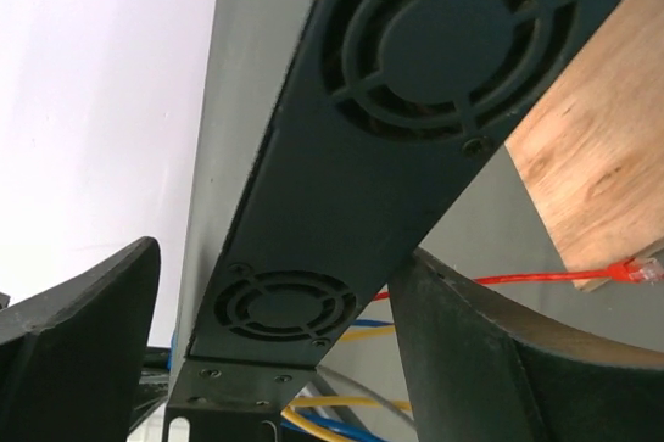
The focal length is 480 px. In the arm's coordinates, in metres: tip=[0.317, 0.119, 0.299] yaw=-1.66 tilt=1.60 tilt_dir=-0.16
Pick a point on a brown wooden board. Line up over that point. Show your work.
Brown wooden board: at (592, 151)
Where the gripper would land: (273, 245)
Error right in the image: about -0.023 m (as if seen from straight overhead; perspective puts the point's pixel right of the landing spot)
Error up in the image: about 0.178 m
Image right, in the arm's axes = (cos(yaw), sin(yaw)) = (cos(-1.66), sin(-1.66)) = (-0.089, -0.996)
Image up, in the arm's axes = (-sin(yaw), cos(yaw)) = (0.996, -0.089)
Move = error right * image right + error up * image up = -0.023 * (-0.089, -0.996) + 0.178 * (0.996, -0.089) = (0.179, 0.007) m
Target = tip + move = (0.317, 0.119) + (0.179, 0.007) = (0.496, 0.126) m
Distance to move = sqrt(0.179^2 + 0.007^2) = 0.179 m
Lined up already (within 0.02 m)? 0.179 >= 0.02, so no
